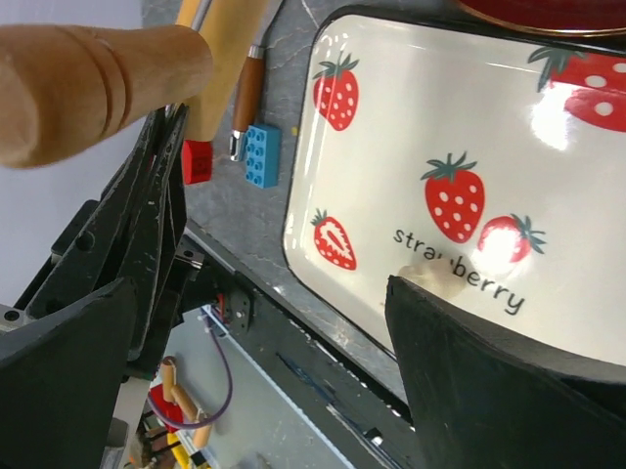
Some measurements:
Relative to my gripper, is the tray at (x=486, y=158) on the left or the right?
right

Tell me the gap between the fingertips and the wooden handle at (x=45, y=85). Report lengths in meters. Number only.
0.092

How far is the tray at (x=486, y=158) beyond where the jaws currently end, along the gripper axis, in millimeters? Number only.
137

